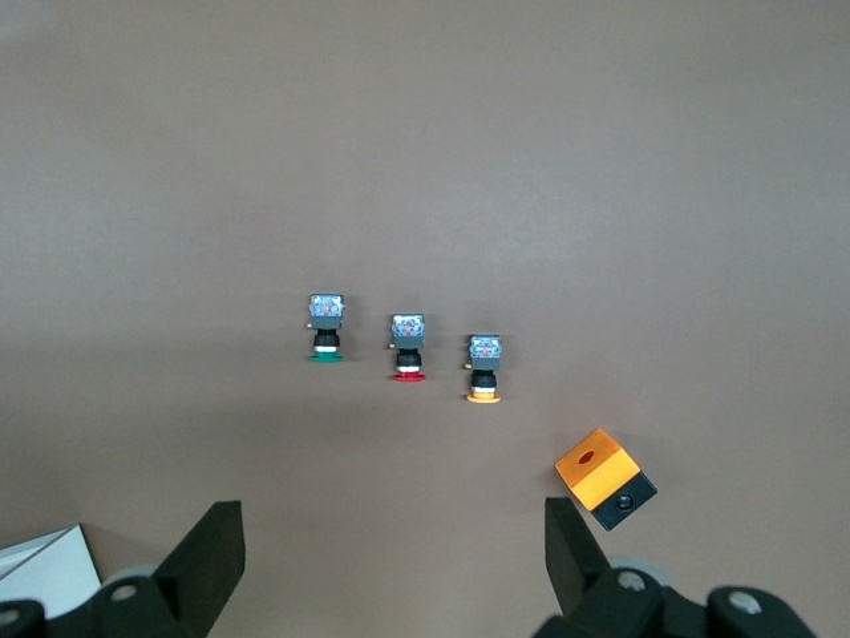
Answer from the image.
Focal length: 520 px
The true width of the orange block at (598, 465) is 7.0 cm.
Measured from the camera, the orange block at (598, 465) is 54.9 cm away.
